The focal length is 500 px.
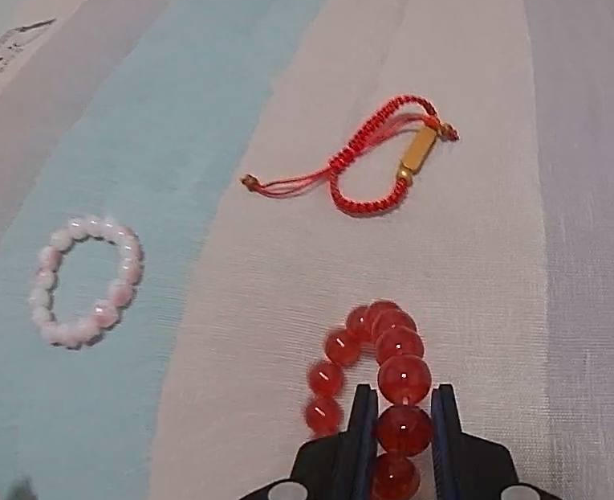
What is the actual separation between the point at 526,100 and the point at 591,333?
0.14m

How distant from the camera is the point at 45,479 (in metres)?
0.18

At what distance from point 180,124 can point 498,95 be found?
0.596 feet

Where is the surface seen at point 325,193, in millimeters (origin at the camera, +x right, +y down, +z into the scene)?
(8, -26, 228)

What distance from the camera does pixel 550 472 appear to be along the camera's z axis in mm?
145

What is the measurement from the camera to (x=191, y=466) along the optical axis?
174 mm

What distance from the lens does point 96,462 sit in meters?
0.18

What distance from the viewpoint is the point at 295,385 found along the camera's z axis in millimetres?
182

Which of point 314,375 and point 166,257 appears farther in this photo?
point 166,257

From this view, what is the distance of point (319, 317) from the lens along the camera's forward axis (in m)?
0.20

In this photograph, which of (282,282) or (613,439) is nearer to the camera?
(613,439)

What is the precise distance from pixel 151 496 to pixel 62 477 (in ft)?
0.16

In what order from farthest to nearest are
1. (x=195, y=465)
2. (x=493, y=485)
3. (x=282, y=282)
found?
(x=282, y=282), (x=195, y=465), (x=493, y=485)

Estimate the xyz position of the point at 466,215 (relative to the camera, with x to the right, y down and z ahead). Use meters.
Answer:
(0.069, -0.015, 0.207)

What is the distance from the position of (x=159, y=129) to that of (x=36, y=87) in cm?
18.5

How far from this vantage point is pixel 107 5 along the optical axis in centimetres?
43.4

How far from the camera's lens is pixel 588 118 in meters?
0.23

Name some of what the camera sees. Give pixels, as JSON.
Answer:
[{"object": "red bead bracelet", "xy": [376, 376]}]
